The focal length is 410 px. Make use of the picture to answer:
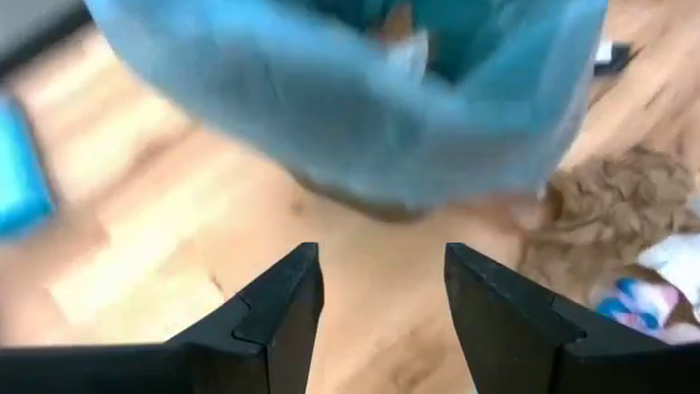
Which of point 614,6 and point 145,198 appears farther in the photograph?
point 614,6

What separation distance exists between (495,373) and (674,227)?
1.001 feet

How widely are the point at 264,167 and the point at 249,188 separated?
0.079ft

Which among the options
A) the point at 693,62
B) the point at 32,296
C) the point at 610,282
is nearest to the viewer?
the point at 610,282

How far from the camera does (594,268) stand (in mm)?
320

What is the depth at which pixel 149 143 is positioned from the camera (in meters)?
0.386

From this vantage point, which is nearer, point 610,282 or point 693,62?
point 610,282

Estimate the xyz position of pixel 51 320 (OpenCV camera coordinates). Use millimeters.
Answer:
(-248, 102, 337)

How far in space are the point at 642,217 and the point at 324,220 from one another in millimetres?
249

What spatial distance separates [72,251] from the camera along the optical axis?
35.5cm

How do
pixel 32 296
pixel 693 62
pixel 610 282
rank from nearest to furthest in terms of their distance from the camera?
pixel 610 282 → pixel 32 296 → pixel 693 62

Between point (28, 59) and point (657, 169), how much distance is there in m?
0.621

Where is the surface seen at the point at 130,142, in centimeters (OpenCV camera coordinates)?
(-20.9, -5.3, 38.8)

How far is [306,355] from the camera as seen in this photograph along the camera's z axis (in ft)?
0.288

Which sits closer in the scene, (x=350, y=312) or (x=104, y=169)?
(x=350, y=312)

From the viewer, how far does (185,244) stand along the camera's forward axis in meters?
0.354

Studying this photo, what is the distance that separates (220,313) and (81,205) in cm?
37.6

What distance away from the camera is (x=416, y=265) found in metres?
0.342

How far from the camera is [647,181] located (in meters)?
0.339

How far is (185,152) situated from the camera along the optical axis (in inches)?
15.04

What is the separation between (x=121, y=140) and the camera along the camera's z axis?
388mm

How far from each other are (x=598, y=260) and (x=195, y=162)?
353mm

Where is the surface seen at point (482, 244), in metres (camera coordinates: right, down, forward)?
(0.111, 0.040, 0.346)
